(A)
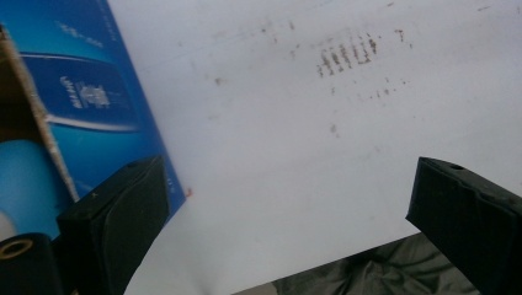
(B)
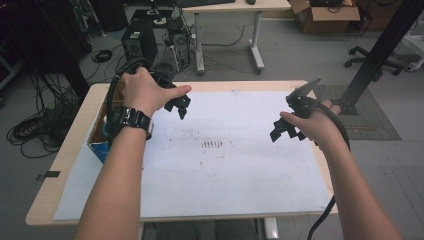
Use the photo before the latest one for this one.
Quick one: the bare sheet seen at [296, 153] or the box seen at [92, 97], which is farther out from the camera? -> bare sheet
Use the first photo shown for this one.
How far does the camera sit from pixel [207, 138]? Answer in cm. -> 31.2
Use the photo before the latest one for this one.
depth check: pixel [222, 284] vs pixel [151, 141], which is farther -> pixel [222, 284]
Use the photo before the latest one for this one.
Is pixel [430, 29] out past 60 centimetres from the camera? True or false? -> False.
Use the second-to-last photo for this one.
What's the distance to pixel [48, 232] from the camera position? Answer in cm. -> 14.9
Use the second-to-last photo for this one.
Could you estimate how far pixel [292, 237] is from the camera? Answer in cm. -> 33.3
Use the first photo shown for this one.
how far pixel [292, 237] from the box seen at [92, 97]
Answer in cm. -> 26.0
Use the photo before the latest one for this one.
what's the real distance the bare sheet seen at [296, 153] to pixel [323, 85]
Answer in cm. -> 8.4
